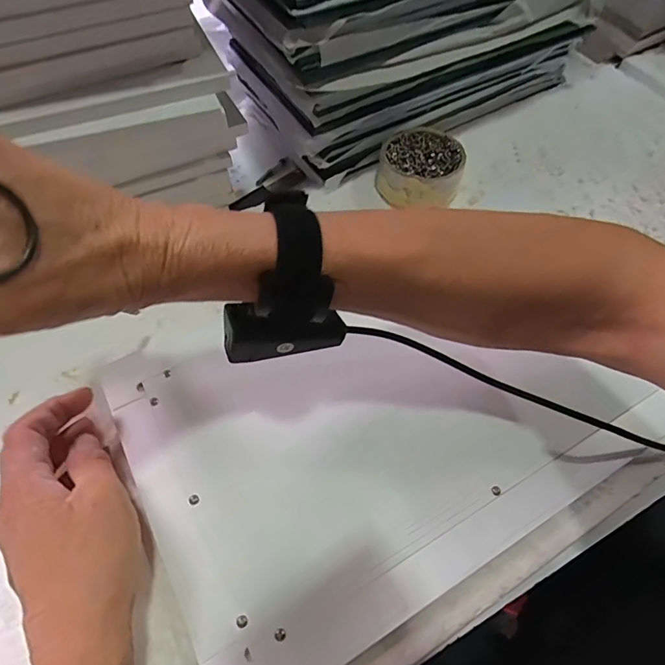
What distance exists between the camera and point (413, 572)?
11.63 inches

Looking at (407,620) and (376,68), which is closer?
(407,620)

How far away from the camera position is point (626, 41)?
0.627 m

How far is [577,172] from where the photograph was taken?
0.510m

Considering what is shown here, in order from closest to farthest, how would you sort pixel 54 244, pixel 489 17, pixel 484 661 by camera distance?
pixel 54 244 < pixel 484 661 < pixel 489 17

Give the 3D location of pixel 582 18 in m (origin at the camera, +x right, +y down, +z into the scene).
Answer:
(0.276, -0.347, 0.508)

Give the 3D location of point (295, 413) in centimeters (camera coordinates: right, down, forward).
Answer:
(-2.7, 5.9, 33.7)

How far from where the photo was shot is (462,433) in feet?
1.104

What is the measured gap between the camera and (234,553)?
294 mm

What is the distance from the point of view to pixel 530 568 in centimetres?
30.7

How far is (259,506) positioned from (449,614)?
0.137 metres

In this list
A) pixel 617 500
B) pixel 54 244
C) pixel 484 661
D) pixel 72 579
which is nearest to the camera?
pixel 54 244

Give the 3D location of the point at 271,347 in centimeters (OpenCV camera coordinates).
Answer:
(-3.6, 0.9, 27.0)

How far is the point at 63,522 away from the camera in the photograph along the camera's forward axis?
0.791 ft

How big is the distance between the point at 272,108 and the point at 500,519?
17.64 inches

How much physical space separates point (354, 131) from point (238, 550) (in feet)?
1.314

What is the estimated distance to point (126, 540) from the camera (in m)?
0.257

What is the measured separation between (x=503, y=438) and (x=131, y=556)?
0.832 feet

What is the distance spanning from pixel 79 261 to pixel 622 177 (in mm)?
557

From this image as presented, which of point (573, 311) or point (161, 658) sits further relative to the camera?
point (161, 658)

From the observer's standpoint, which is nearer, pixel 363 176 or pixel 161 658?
pixel 161 658

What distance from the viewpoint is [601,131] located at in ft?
1.792

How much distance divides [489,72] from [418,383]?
36.4cm
